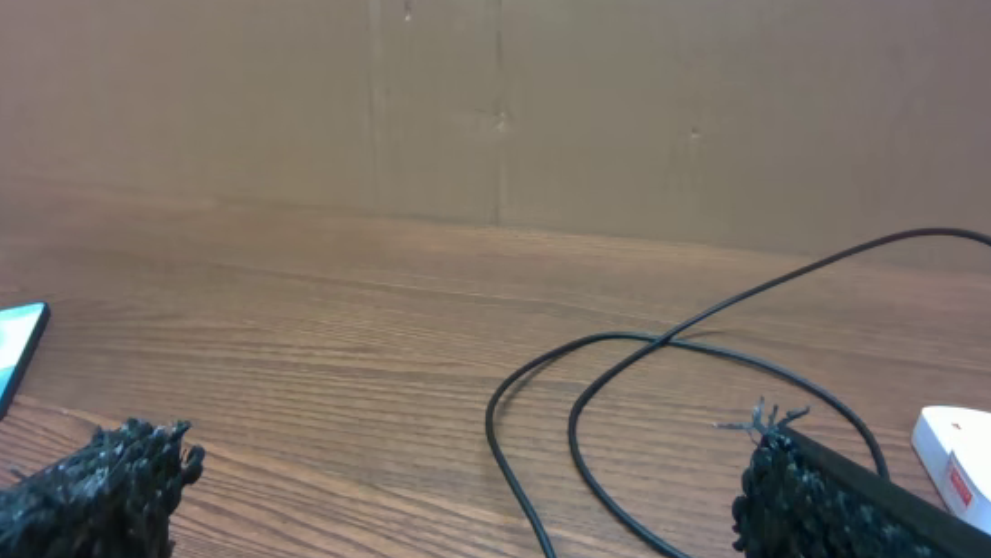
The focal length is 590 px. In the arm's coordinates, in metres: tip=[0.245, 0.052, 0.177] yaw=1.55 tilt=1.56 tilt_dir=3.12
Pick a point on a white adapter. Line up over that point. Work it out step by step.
White adapter: pixel (984, 452)
Where the gripper would land: below the picture
Error right in the picture ≈ 0.265 m
Error up in the picture ≈ 0.160 m
Picture right, in the arm's axes = (cos(yaw), sin(yaw)) = (cos(1.55), sin(1.55)) = (0.021, 1.000)
Picture up, in the arm's axes = (-sin(yaw), cos(yaw)) = (-1.000, 0.021)
Move = error right × picture right + error up × picture up = 0.265 × (0.021, 1.000) + 0.160 × (-1.000, 0.021) = (-0.154, 0.268) m
New position = tip + move = (0.245, 0.052) + (-0.154, 0.268) = (0.091, 0.320) m
Length of the move = √((-0.154)² + 0.268²) = 0.309 m
Lined up before moving (within 0.02 m)? 0.309 ≥ 0.02, so no
